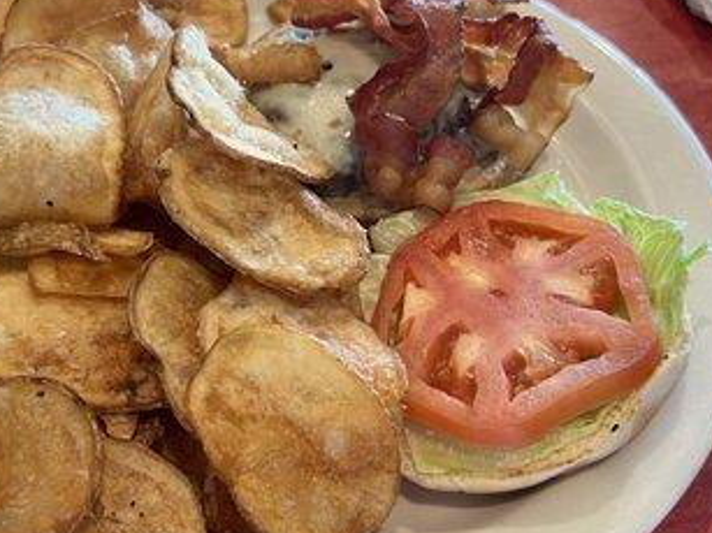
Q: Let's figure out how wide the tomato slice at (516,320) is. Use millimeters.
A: 76 mm
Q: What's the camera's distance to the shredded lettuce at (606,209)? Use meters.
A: 0.558 m
